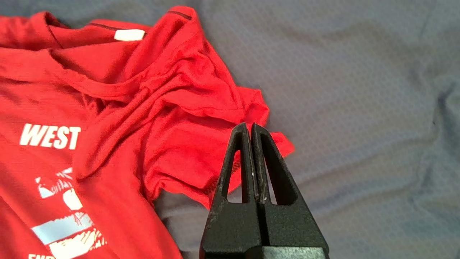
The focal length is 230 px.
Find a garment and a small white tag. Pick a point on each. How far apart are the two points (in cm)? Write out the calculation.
Garment: pixel (122, 110), depth ≈ 24.8 cm
Small white tag: pixel (125, 35), depth ≈ 25.6 cm
Offset in the image plane ≈ 8.4 cm
Depth offset = 25.6 − 24.8 = 0.8 cm
Total distance = √(offset in the image plane² + depth offset²) = √(8.4² + 0.8²) = 8.4 cm
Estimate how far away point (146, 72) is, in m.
0.255
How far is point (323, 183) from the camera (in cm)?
24.8
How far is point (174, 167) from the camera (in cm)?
24.7
